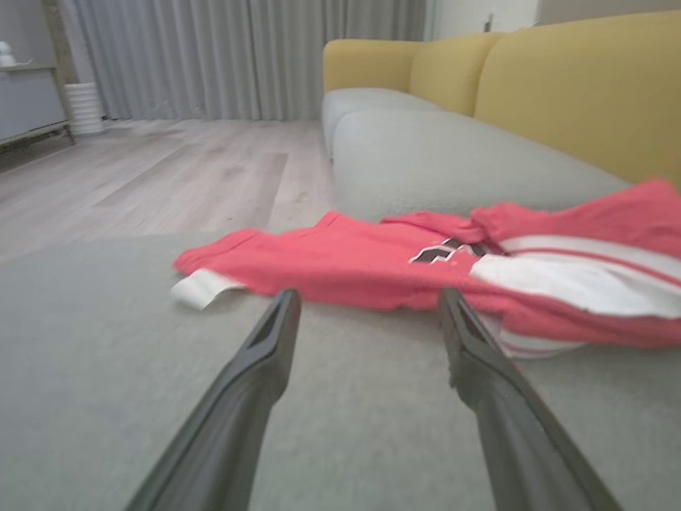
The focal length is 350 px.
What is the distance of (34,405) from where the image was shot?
0.606 ft

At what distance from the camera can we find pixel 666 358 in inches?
7.49

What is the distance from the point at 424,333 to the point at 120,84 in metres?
4.034

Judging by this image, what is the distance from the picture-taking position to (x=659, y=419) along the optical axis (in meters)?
0.157

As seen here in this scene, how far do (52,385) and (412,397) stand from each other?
200 millimetres

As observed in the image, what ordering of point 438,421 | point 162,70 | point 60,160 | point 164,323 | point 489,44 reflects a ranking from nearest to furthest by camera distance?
point 438,421
point 164,323
point 489,44
point 60,160
point 162,70

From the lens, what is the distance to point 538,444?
57 millimetres

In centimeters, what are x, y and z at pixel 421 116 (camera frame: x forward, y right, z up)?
(121.7, 28.4, 48.6)

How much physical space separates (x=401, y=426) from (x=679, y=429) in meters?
0.142

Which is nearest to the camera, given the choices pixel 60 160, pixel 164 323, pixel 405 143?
pixel 164 323

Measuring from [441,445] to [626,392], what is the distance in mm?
112

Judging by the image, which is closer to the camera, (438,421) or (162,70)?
(438,421)

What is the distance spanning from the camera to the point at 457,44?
1.666 metres

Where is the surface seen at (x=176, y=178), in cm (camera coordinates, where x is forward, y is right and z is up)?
(181.5, -81.9, 38.5)

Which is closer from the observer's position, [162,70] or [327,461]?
[327,461]

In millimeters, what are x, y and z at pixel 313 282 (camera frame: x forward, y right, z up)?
(243, -18, -19)

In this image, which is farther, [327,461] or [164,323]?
[164,323]

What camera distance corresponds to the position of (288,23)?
315.1 centimetres

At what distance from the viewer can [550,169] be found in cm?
66.5

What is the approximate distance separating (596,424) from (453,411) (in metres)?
0.072

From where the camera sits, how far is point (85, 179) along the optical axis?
179.8cm

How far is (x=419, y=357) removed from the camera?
201mm

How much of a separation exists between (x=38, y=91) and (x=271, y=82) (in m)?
1.795
